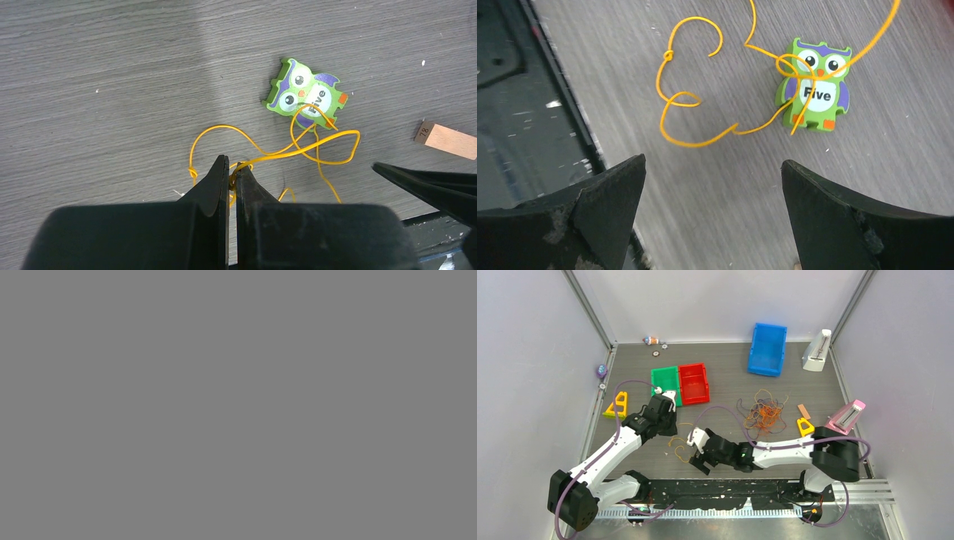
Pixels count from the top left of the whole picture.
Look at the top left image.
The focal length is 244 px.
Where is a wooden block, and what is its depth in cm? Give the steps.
Location: (447, 140)
Edges: (443, 151), (451, 129)
Apparent span = √((451 − 443)² + (151 − 129)²) = 23 px
Real span ≈ 2.5 cm
Depth = focal length × real span ÷ apparent span = 244 × 2.5 ÷ 23 = 26.5 cm
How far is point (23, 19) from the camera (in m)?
0.184
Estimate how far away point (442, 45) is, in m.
0.244
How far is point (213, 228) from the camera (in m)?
0.046
